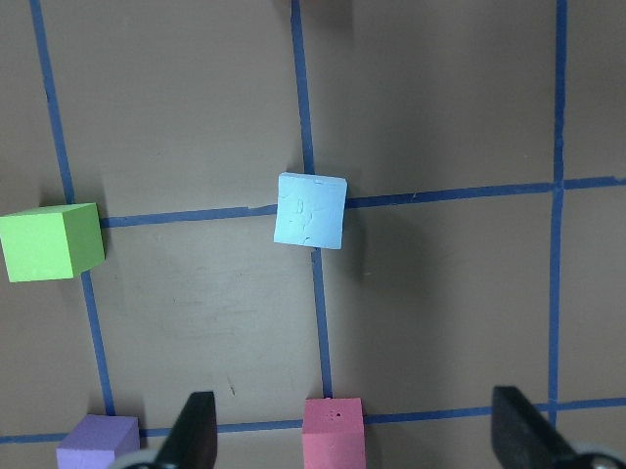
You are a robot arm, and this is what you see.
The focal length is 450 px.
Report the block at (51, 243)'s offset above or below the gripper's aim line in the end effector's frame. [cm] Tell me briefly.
You'd move 2.4 centimeters up.
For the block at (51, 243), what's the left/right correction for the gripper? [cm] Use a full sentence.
I need to move sideways to line up with the block at (51, 243), and the move is 24.5 centimeters left.
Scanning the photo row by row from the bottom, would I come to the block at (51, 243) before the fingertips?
No.
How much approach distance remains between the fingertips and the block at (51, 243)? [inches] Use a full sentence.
To be level with the block at (51, 243), the gripper must still advance 9.3 inches.
